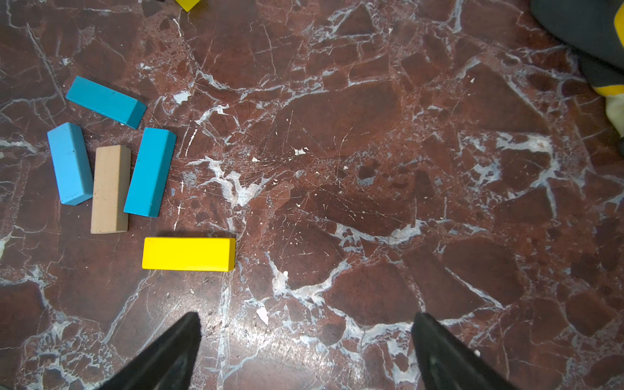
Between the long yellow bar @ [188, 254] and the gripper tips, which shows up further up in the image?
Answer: the long yellow bar @ [188, 254]
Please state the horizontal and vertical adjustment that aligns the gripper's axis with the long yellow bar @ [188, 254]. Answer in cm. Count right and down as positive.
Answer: [-11.9, 6.0]
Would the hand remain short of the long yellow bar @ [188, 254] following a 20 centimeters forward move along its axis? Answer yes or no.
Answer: no
